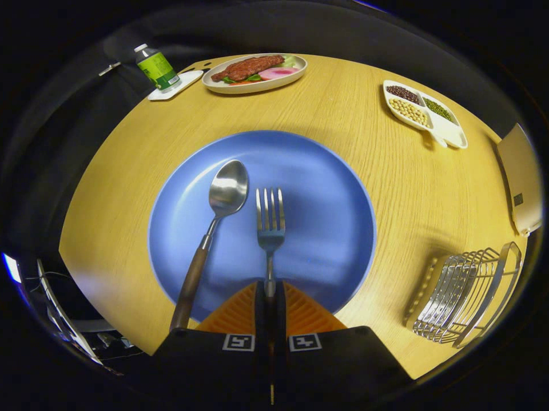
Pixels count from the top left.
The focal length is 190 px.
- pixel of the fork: [270, 220]
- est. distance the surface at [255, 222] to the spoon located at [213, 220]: 4 cm
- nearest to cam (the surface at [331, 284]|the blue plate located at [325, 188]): The surface at [331, 284]
